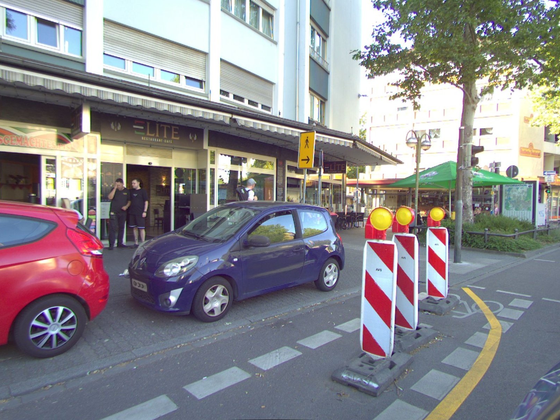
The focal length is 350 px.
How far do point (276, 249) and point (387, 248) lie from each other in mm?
6680

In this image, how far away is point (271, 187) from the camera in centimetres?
1380

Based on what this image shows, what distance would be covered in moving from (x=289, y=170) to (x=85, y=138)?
8.00m

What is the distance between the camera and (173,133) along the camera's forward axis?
1007 centimetres

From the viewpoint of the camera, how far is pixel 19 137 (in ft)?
25.0

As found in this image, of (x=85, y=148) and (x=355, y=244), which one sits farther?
(x=355, y=244)

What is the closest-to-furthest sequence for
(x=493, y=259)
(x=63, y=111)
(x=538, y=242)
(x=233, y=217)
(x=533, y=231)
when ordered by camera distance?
(x=233, y=217) < (x=63, y=111) < (x=493, y=259) < (x=538, y=242) < (x=533, y=231)

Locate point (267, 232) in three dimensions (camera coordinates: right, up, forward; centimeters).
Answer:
(-25, -43, 677)

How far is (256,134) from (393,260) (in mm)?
6081

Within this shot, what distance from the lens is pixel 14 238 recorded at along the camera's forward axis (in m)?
3.18

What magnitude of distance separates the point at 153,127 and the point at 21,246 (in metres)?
7.10

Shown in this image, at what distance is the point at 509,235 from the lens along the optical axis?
1101 cm

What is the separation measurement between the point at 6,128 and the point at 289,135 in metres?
7.93

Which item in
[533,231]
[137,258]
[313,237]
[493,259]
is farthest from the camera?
[533,231]

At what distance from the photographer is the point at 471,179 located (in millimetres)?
15060

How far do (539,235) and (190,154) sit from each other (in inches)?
492

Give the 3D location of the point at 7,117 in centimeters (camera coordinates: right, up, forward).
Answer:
(-594, 194, 742)

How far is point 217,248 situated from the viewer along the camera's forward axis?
14.6 ft

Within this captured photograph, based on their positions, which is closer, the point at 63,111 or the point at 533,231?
the point at 63,111

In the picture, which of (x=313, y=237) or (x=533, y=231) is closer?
(x=313, y=237)

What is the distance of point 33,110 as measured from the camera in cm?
778

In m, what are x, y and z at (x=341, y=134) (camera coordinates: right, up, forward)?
(2.10, 2.49, 11.88)

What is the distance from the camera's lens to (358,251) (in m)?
10.0
